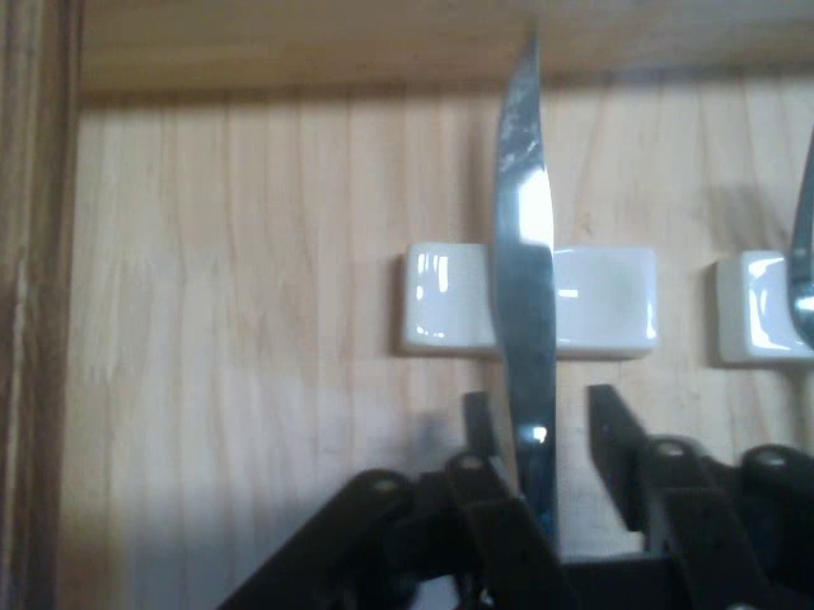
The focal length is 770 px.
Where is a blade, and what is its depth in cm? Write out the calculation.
Position in the image: (524, 318)
Edge pixels: (491, 285), (552, 284)
Apparent span = √((552 − 491)² + (285 − 284)²) = 61 px
Physical span ≈ 1.7 cm
Depth = focal length × physical span ÷ apparent span = 770 × 1.7 ÷ 61 = 21.5 cm
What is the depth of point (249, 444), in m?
0.231
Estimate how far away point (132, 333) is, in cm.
23.8
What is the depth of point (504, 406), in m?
0.229
